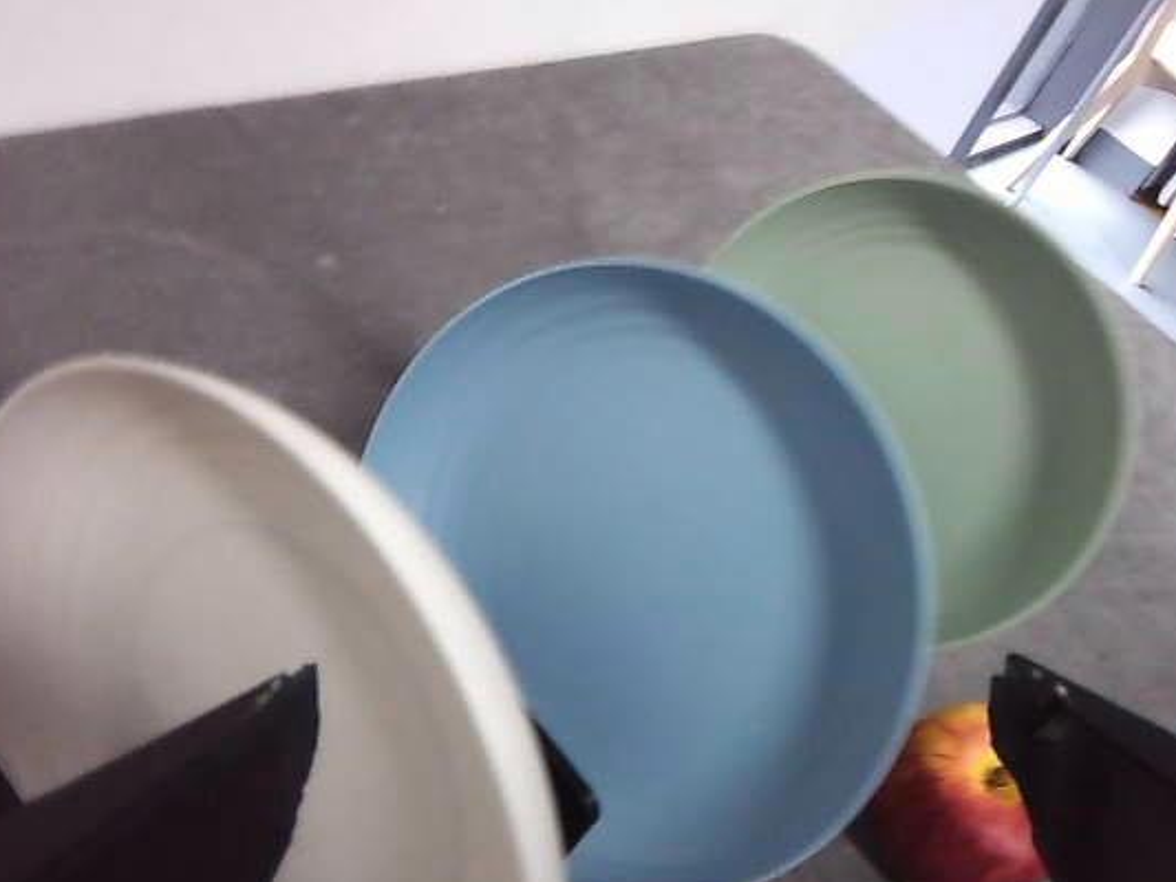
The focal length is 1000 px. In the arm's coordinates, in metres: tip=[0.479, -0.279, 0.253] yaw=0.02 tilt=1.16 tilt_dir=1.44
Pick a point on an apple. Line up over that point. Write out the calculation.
Apple: at (945, 825)
Spot straight below the gripper: (550, 875)
Gap right in the picture ~ 0.173 m
Gap up in the picture ~ 0.097 m
Picture right, in the arm's axes = (cos(yaw), sin(yaw)) = (cos(0.02), sin(0.02)) = (1.000, 0.020)
Picture up, in the arm's axes = (-sin(yaw), cos(yaw)) = (-0.020, 1.000)
Move = gap right * picture right + gap up * picture up = 0.173 * (1.000, 0.020) + 0.097 * (-0.020, 1.000) = (0.171, 0.100) m
Goal = tip + move = (0.479, -0.279) + (0.171, 0.100) = (0.650, -0.179) m
Length of the move = sqrt(0.171**2 + 0.100**2) = 0.198 m
Already lined up (within 0.02 m)? 0.198 >= 0.02, so no
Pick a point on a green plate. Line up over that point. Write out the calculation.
Green plate: at (965, 323)
Spot straight below the gripper: (550, 875)
Gap right in the picture ~ 0.161 m
Gap up in the picture ~ 0.267 m
Picture right, in the arm's axes = (cos(yaw), sin(yaw)) = (cos(0.02), sin(0.02)) = (1.000, 0.020)
Picture up, in the arm's axes = (-sin(yaw), cos(yaw)) = (-0.020, 1.000)
Move = gap right * picture right + gap up * picture up = 0.161 * (1.000, 0.020) + 0.267 * (-0.020, 1.000) = (0.156, 0.270) m
Goal = tip + move = (0.479, -0.279) + (0.156, 0.270) = (0.635, -0.009) m
Length of the move = sqrt(0.156**2 + 0.270**2) = 0.312 m
Already lined up (within 0.02 m)? 0.312 >= 0.02, so no
